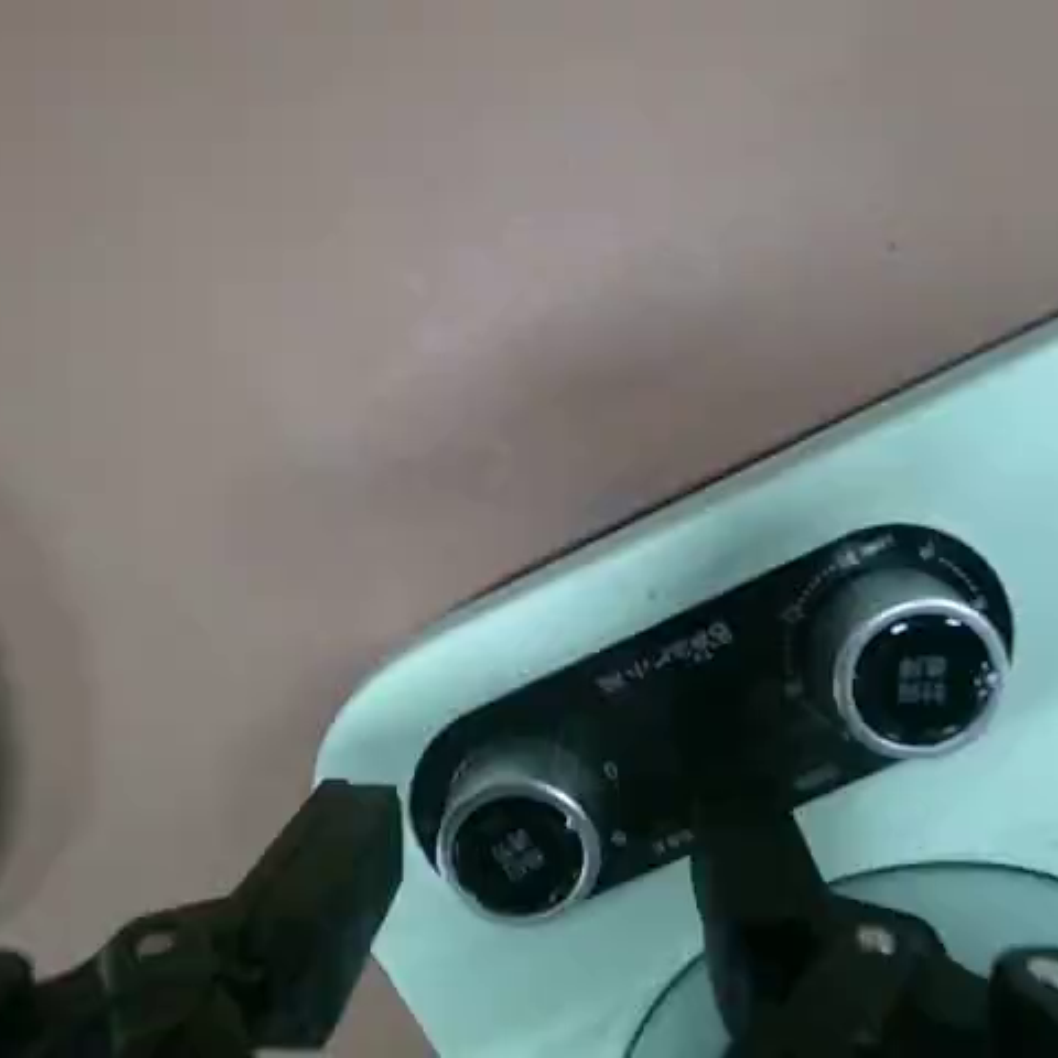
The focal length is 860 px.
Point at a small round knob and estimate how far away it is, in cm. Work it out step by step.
Pixel: (519, 836)
Opposite edges: (519, 743), (519, 920)
Span in the image = 920 - 743 = 177 px
Physical span ≈ 3.4 cm
Distance from the camera = focal length × physical span / span in the image = 860 × 3.4 / 177 = 16.5 cm
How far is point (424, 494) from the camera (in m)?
0.23
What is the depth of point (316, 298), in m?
0.22
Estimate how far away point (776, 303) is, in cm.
21.4
